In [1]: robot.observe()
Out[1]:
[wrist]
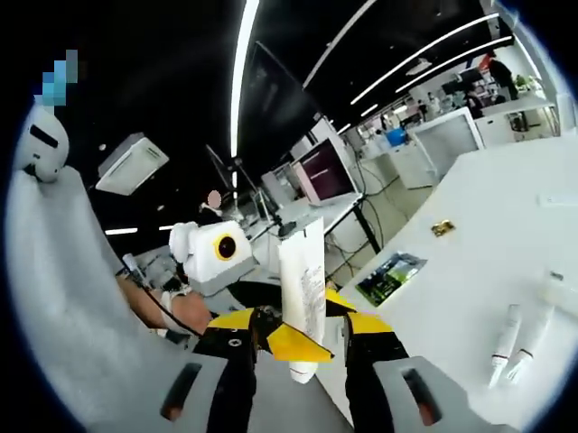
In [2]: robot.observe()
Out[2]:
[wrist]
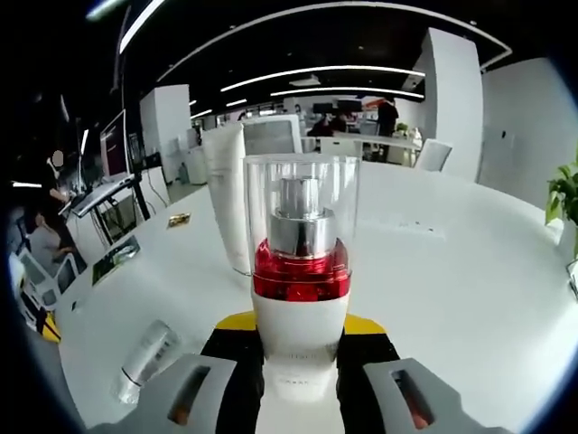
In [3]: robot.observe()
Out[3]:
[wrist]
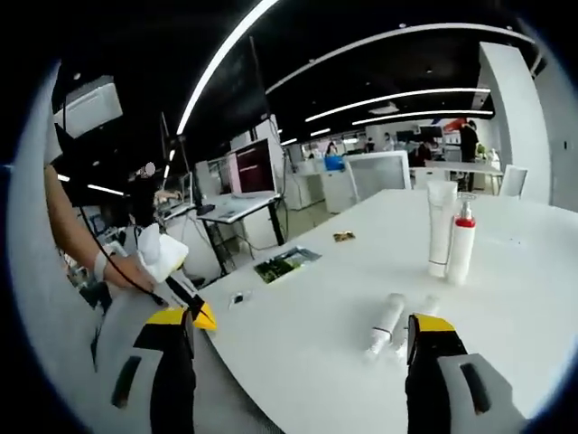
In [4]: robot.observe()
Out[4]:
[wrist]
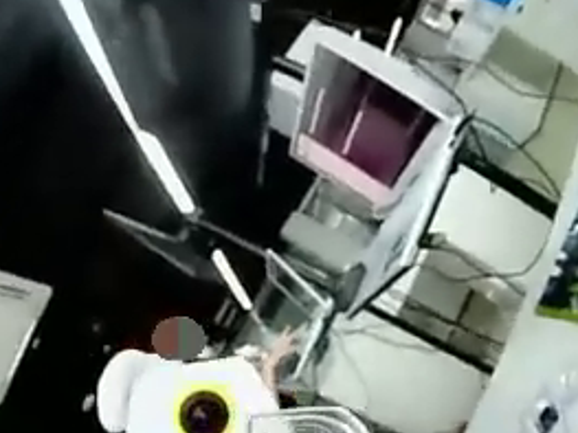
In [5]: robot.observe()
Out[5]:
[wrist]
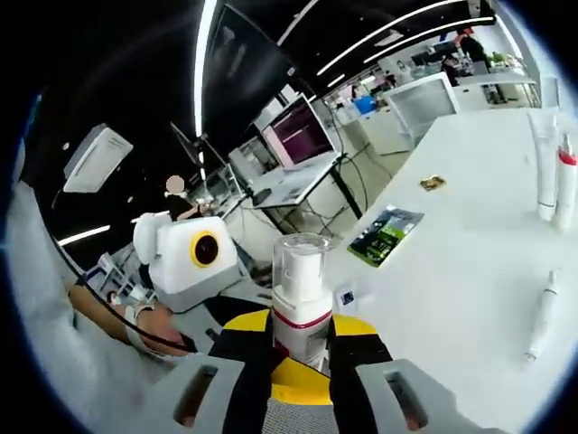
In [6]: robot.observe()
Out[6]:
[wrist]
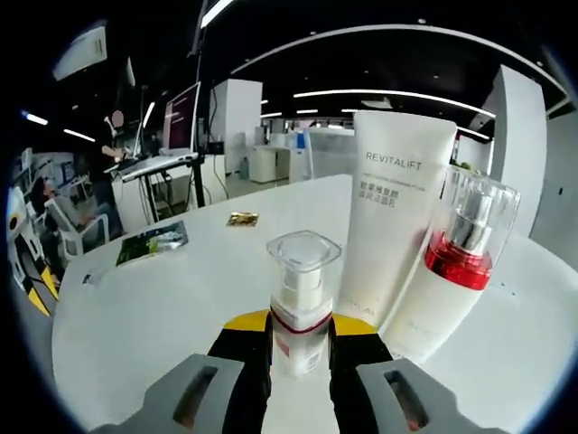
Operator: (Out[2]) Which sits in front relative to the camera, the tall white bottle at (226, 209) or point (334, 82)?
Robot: the tall white bottle at (226, 209)
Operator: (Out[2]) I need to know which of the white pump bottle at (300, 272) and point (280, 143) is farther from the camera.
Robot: point (280, 143)
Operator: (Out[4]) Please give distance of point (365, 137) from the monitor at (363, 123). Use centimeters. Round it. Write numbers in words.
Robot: three centimetres
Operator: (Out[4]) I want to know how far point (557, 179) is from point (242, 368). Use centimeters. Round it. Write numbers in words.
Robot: two hundred eighty centimetres
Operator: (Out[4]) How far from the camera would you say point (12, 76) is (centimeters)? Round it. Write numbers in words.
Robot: two hundred six centimetres
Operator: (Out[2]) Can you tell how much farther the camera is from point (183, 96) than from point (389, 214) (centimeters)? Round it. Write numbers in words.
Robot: two hundred sixty-seven centimetres
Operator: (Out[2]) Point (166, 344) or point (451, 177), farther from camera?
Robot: point (451, 177)
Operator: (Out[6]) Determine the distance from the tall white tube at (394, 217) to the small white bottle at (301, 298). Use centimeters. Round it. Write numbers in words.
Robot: six centimetres
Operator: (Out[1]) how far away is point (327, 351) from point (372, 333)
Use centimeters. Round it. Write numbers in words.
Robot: six centimetres
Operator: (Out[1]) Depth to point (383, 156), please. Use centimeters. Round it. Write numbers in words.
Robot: three hundred thirty-three centimetres
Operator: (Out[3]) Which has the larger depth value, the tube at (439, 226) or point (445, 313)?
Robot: the tube at (439, 226)
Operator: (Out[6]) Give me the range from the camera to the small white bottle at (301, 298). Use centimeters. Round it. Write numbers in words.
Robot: eight centimetres
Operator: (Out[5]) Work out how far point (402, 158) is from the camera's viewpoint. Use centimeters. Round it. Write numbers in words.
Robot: two hundred twenty-four centimetres
